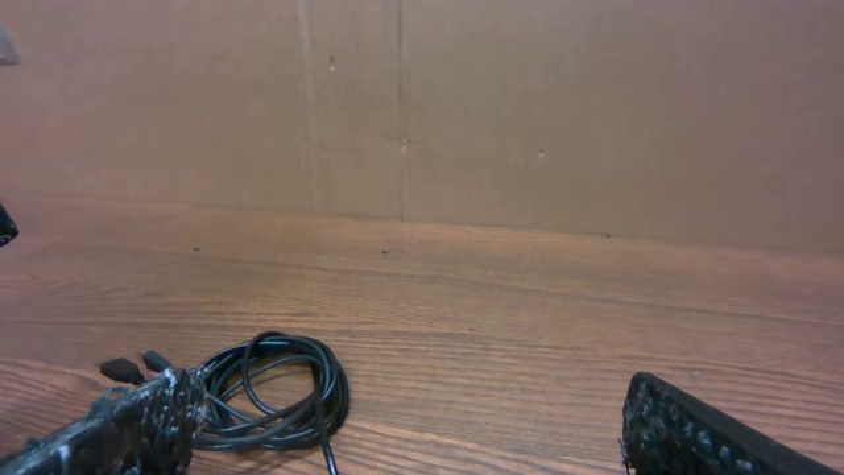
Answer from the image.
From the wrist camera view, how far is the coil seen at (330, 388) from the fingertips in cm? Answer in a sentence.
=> The gap is 24.3 centimetres.
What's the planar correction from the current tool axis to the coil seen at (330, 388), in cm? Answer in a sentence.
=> Move 6.6 centimetres to the left and 16.3 centimetres down.
